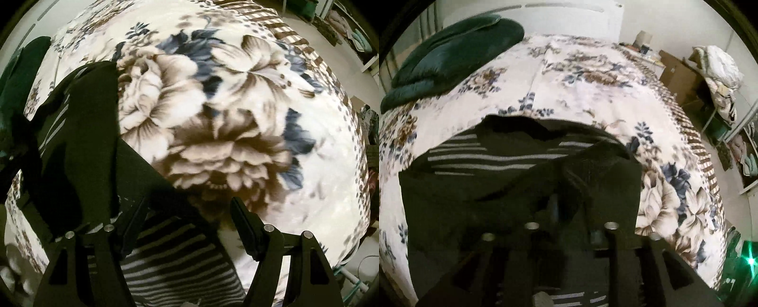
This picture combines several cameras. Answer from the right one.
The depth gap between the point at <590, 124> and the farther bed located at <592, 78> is 13 centimetres.
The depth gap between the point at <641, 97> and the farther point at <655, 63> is 55 centimetres.
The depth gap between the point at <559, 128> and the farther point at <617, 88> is 16 centimetres.
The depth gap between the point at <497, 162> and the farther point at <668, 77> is 87 centimetres.
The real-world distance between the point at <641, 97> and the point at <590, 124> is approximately 25 centimetres.
